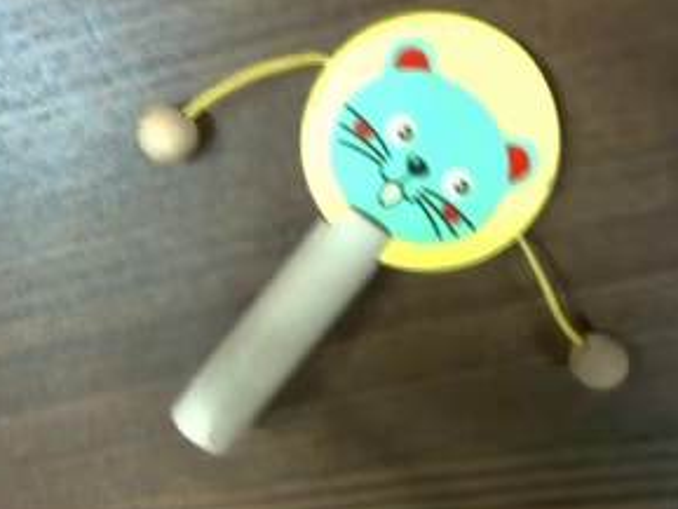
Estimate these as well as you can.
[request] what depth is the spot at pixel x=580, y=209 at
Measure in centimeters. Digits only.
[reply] 16.0
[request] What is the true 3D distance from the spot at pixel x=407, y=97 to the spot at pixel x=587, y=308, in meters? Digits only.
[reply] 0.061
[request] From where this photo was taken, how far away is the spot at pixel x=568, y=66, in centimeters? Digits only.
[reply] 15.3
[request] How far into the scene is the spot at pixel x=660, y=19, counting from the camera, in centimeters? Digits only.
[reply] 15.0
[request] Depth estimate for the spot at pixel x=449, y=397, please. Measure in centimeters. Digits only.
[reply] 17.1
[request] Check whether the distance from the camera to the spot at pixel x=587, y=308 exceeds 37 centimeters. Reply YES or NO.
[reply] NO
